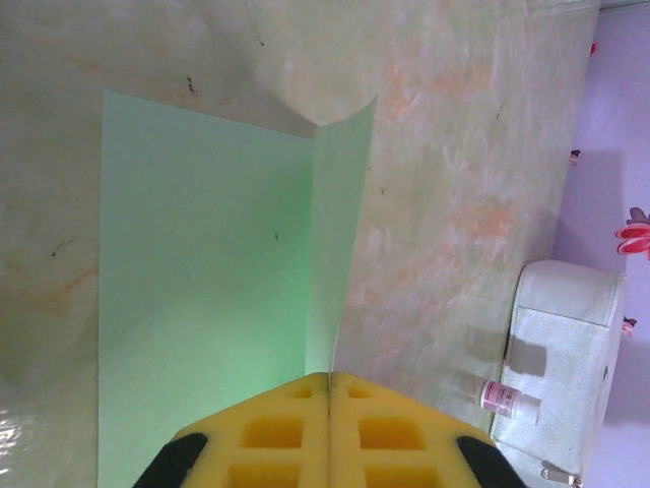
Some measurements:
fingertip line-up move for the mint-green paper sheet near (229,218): Left 1.2in, then up 0.8in.
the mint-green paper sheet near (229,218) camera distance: 4.9in.
